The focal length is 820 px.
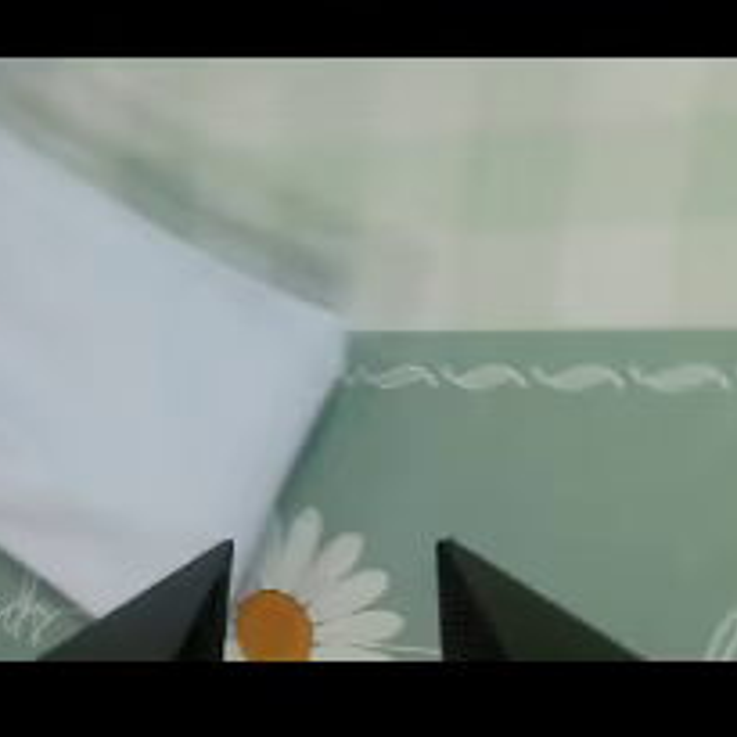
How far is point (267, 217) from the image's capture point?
353 mm

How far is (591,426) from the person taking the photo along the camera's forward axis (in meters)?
0.321

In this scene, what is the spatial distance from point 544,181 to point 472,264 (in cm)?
4.1

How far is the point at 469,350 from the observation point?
333mm

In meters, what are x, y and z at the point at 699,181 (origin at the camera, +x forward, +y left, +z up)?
(0.306, -0.118, 0.067)

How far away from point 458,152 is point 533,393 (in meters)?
0.099

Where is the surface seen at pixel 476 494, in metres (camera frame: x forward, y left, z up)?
(0.335, -0.044, -0.051)

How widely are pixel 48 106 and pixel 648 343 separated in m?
0.280

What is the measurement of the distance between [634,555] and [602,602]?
2.3 cm

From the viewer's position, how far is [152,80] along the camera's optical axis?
0.364 metres

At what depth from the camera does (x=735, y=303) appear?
11.93 inches

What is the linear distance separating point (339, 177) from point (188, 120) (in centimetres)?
7.5

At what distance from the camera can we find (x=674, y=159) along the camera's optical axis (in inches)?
12.13

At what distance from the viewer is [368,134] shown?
1.109 ft

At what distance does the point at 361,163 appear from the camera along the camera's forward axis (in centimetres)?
34.0

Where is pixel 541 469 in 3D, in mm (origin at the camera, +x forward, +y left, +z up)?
(328, -68, -40)

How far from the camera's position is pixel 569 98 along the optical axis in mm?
318
